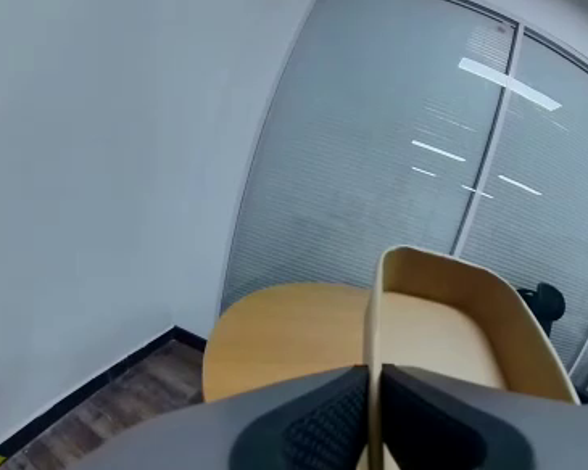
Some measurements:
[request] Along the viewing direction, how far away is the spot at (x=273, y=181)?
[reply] About 118.2 cm
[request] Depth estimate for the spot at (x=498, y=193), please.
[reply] About 84.7 cm
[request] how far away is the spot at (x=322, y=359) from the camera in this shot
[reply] About 49.9 cm
